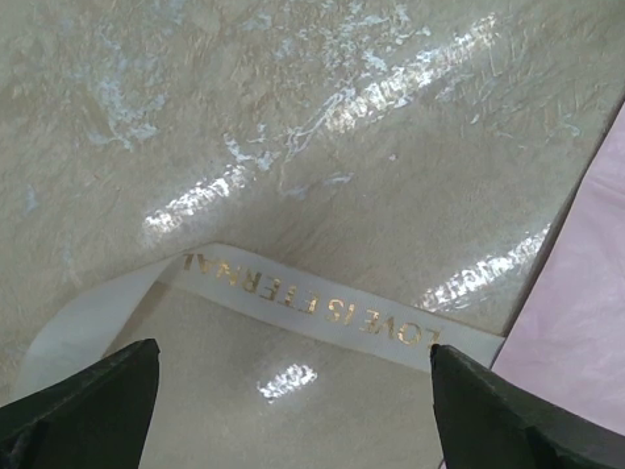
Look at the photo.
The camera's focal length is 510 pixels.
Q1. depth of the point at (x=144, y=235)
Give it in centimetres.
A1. 21.2 centimetres

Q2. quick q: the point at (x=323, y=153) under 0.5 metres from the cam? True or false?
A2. True

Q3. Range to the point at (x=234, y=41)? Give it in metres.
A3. 0.203 metres

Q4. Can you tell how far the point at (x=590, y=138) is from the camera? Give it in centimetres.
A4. 20.6 centimetres

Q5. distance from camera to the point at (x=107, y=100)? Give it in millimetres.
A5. 206 millimetres

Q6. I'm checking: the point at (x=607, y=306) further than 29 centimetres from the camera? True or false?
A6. False

